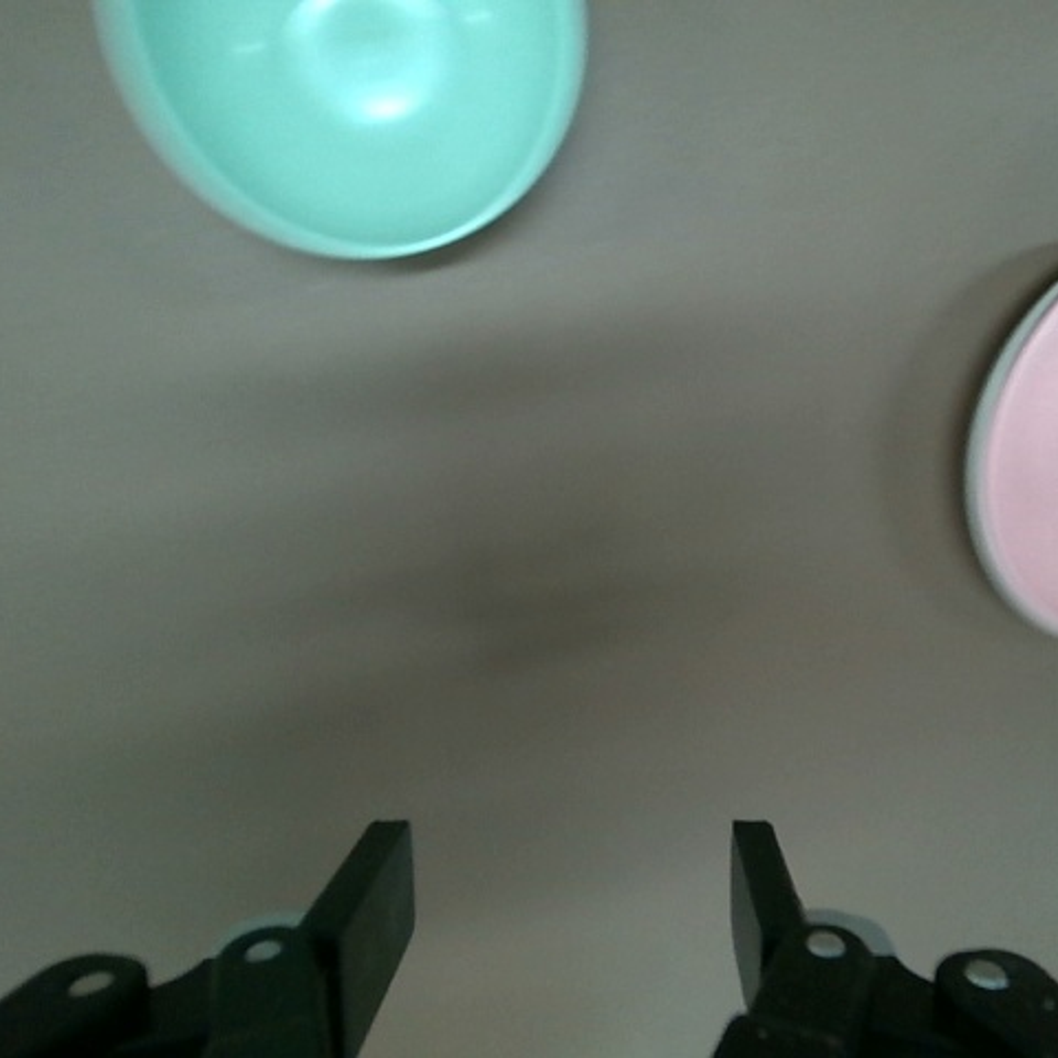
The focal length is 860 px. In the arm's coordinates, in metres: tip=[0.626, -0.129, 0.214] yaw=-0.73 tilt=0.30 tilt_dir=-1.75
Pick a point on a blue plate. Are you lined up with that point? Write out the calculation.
Blue plate: at (344, 126)
Spot straight below the gripper: (517, 517)
Offset right in the picture: about -0.052 m
Offset up in the picture: about 0.152 m
Picture right, in the arm's axes = (cos(yaw), sin(yaw)) = (cos(-0.73), sin(-0.73)) = (0.745, -0.667)
Picture up, in the arm's axes = (-sin(yaw), cos(yaw)) = (0.667, 0.745)
Move = offset right * picture right + offset up * picture up = -0.052 * (0.745, -0.667) + 0.152 * (0.667, 0.745) = (0.063, 0.148) m
New position = tip + move = (0.626, -0.129) + (0.063, 0.148) = (0.689, 0.019) m
Length of the move = sqrt(0.063^2 + 0.148^2) = 0.161 m
Lined up (within 0.02 m)? 0.161 >= 0.02, so no
